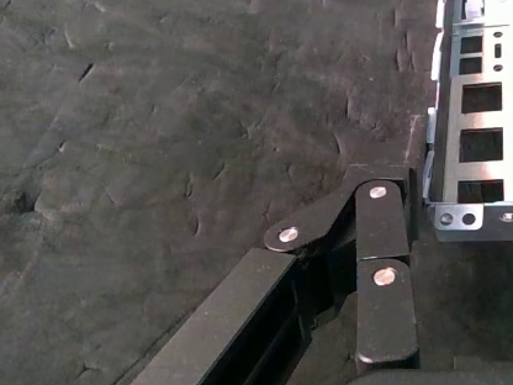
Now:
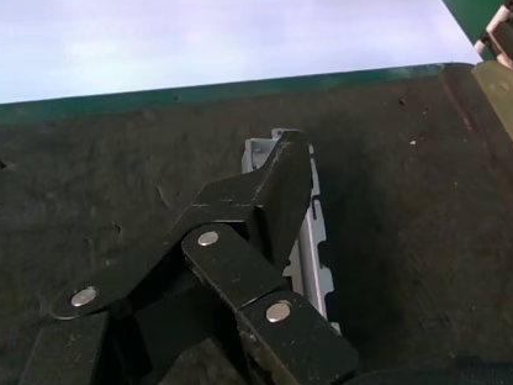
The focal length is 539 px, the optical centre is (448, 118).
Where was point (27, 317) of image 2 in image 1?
[234, 9]
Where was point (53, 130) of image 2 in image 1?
out of view
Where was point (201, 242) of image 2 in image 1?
on the gripper
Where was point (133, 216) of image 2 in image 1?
out of view
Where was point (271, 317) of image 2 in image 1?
on the gripper
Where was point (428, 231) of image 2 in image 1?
out of view
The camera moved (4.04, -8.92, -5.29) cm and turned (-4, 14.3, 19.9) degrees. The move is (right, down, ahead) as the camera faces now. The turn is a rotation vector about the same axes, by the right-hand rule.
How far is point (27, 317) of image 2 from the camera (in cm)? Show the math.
Same point in image 1: (234, 9)
Lens distortion: too large to triangulate
Depth ≈ 20.1 cm
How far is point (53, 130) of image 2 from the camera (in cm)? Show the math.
Same point in image 1: out of view, so can't triangulate
Depth ≈ 24.5 cm
